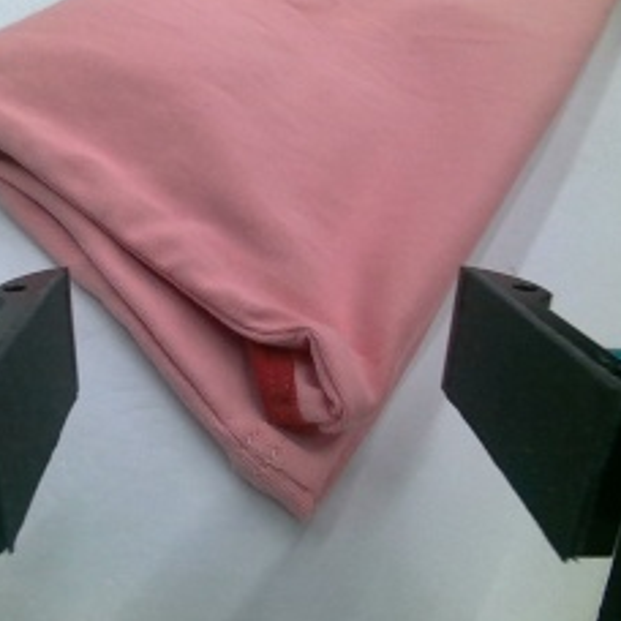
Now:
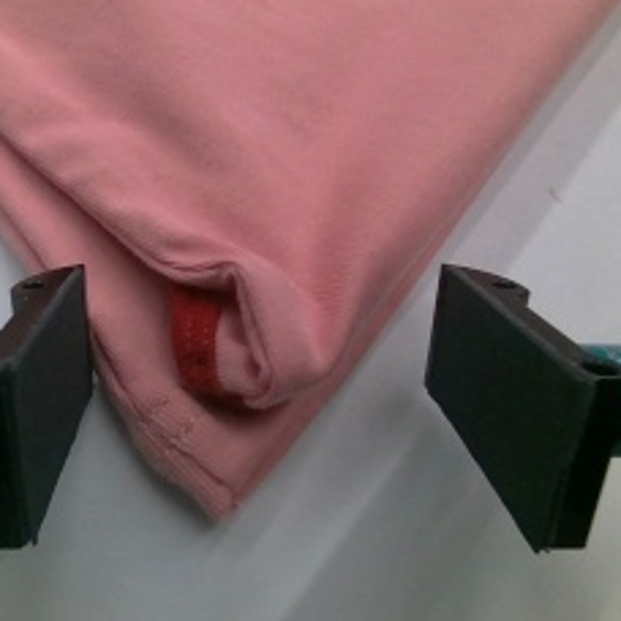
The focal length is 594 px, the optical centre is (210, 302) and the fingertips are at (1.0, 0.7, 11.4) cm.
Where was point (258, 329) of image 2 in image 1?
[329, 376]
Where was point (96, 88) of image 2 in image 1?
[175, 194]
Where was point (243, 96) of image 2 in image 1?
[287, 200]
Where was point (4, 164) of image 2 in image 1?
[112, 254]
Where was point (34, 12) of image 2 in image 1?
[123, 136]
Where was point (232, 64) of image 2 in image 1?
[276, 175]
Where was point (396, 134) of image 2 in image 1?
[400, 228]
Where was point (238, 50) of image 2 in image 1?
[279, 164]
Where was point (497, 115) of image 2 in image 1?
[469, 215]
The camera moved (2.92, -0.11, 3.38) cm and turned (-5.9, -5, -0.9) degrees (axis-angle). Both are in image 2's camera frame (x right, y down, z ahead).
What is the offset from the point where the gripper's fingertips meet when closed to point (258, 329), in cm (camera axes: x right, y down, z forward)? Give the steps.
Match in image 1: (329, 376)
Lens distortion: small
Without the rotation = (329, 376) rotated by (5.9, 5, 0.9) degrees = (382, 318)
Disparity in x = 382 − 258 = 124 px
Pixels from centre = 382 − 210 = 172 px
Depth = (focal length × move right − pixels from centre × move ahead) ÷ disparity = (594 × 2.92 − 172 × 3.38) ÷ 124 = (1734.48 − 581.36) ÷ 124 = 1153.12 ÷ 124 = 9.3 cm
Right of the camera = (x − centre x) × depth ÷ focal length = (258 − 210) × 9.3 ÷ 594 = 0.8 cm
Down from the camera = (y − centre y) × depth ÷ focal length = (329 − 302) × 9.3 ÷ 594 = 0.4 cm
From the fingertips = (right, down, depth) − fingertips = (0.8, 0.4, 9.3) − (1.0, 0.7, 11.4) = (-0.2, -0.3, -2.1) cm
Between the fingers? yes
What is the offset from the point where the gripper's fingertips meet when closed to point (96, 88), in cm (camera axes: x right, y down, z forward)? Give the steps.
Match in image 1: (175, 194)
Lens distortion: small
Without the rotation = (175, 194) rotated by (5.9, 5, 0.9) degrees = (229, 129)
Disparity in x = 229 − 96 = 133 px
Pixels from centre = 229 − 210 = 19 px
Depth = (focal length × move right − pixels from centre × move ahead) ÷ disparity = (594 × 2.92 − 19 × 3.38) ÷ 133 = (1734.48 − 64.22) ÷ 133 = 1670.26 ÷ 133 = 12.6 cm
Right of the camera = (x − centre x) × depth ÷ focal length = (96 − 210) × 12.6 ÷ 594 = -2.4 cm
Down from the camera = (y − centre y) × depth ÷ focal length = (88 − 302) × 12.6 ÷ 594 = -4.5 cm
From the fingertips = (right, down, depth) − fingertips = (-2.4, -4.5, 12.6) − (1.0, 0.7, 11.4) = (-3.4, -5.2, 1.2) cm
Between the fingers? no
